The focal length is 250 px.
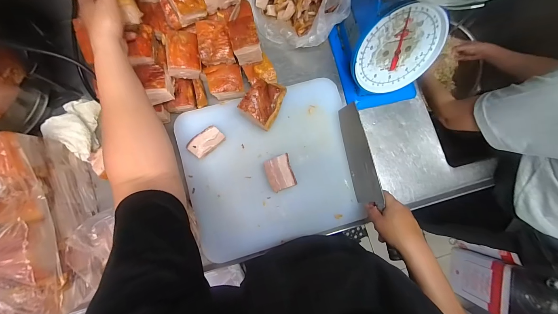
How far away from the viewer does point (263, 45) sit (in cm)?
64.9

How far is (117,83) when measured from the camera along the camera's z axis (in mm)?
393

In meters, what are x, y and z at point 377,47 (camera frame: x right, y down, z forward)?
(0.203, -0.226, 0.521)

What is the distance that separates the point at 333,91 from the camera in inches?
23.94

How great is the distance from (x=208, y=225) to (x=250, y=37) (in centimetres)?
41.0

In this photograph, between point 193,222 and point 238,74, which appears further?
point 238,74

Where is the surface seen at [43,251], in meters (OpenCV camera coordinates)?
(-0.388, 0.155, 0.414)

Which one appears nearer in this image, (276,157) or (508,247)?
(276,157)

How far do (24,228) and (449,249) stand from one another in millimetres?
1704

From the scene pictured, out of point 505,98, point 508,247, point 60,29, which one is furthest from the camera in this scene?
point 508,247

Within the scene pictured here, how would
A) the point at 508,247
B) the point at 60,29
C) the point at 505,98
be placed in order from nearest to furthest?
the point at 505,98 → the point at 60,29 → the point at 508,247

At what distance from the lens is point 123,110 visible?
0.383 m

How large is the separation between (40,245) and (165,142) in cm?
26.7

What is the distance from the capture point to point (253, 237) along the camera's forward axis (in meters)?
0.556

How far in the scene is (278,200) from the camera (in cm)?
56.9

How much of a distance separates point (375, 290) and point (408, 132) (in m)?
0.462

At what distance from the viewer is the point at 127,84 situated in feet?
1.319

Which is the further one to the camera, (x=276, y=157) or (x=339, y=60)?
(x=339, y=60)

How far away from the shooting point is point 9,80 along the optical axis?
465mm

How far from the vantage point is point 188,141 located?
55.3cm

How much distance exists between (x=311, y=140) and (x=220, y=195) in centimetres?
24.5

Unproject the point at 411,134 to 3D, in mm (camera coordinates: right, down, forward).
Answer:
(334, -55, 633)

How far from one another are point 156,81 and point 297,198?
386 millimetres
